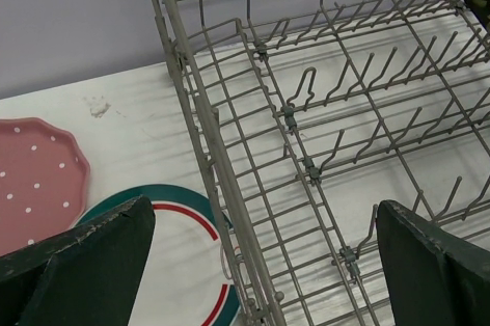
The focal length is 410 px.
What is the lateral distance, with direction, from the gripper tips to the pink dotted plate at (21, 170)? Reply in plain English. I need to move sideways to line up with the pink dotted plate at (21, 170), and the move is 29.6 centimeters left.
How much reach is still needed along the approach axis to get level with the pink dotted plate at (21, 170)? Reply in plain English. Only counting the approach direction, the pink dotted plate at (21, 170) is forward of the fingertip plane by 20.7 centimeters.
